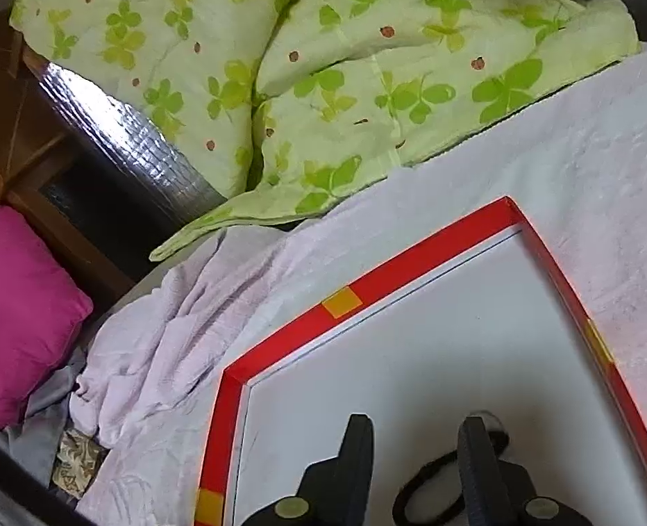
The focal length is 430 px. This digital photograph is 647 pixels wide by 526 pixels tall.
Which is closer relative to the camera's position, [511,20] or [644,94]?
[644,94]

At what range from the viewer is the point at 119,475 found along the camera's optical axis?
1.563 ft

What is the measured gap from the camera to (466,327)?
235 millimetres

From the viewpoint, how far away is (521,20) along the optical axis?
0.507 meters

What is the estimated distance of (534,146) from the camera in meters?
0.343

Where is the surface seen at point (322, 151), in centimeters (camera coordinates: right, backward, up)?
(-0.6, -62.3, 16.6)

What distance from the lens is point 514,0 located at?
524 mm

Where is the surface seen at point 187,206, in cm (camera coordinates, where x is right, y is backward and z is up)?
(-33.1, -99.4, 14.0)

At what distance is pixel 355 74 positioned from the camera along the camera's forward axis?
2.006ft

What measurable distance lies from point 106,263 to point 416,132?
2.436 feet

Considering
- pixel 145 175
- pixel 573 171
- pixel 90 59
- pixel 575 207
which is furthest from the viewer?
pixel 145 175

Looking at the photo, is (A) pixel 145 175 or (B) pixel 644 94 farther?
(A) pixel 145 175

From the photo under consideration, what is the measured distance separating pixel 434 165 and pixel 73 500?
29.81 inches

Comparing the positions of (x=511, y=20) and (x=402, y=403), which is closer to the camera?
(x=402, y=403)

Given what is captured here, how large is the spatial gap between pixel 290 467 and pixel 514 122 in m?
0.387

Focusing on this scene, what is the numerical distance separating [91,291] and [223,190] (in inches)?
14.84

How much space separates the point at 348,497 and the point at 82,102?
1.081 metres

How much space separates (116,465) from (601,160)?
0.672 meters

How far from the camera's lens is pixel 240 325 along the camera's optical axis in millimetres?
495

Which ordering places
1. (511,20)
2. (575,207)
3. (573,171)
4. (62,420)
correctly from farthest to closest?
1. (62,420)
2. (511,20)
3. (573,171)
4. (575,207)

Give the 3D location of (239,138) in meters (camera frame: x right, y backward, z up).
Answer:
(-0.160, -0.754, 0.228)

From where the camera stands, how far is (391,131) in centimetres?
55.2

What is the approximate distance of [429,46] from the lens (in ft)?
1.820
